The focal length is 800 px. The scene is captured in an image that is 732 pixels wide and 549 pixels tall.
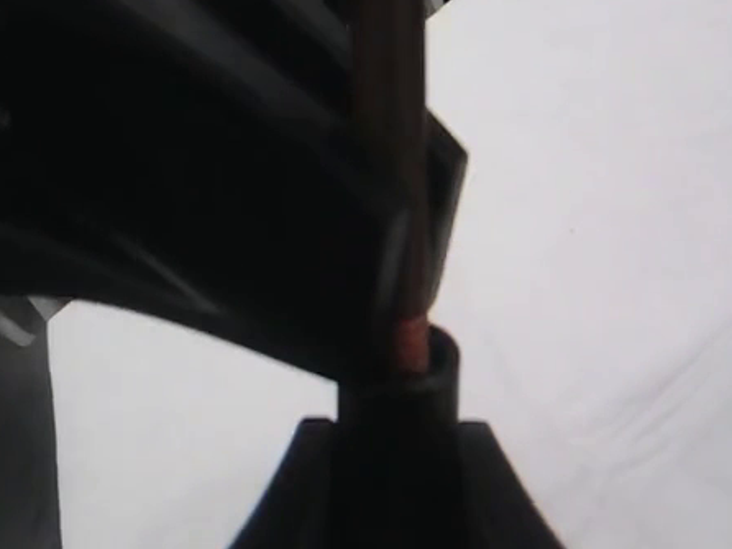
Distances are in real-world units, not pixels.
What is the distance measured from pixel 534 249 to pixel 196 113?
325mm

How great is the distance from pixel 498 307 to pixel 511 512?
0.993 feet

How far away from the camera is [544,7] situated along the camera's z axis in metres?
0.496

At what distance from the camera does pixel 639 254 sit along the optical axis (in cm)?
35.5

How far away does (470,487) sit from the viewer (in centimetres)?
9.3

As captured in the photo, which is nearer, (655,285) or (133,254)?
(133,254)

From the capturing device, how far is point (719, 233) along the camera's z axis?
1.101 ft

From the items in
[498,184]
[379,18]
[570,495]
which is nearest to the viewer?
[379,18]

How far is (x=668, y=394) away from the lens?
312mm

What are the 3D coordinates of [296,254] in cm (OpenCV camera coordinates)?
(-0.8, -0.2, 9.0)

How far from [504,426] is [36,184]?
0.279m

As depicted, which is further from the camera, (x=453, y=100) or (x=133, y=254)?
(x=453, y=100)

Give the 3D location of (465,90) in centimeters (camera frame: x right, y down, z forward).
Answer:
(6.1, -11.3, 48.9)

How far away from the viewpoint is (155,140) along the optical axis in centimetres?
8.9

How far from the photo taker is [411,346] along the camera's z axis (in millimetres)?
95

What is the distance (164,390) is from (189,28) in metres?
0.419

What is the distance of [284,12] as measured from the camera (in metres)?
0.091

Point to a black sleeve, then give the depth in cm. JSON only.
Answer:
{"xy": [399, 417], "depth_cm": 9.5}
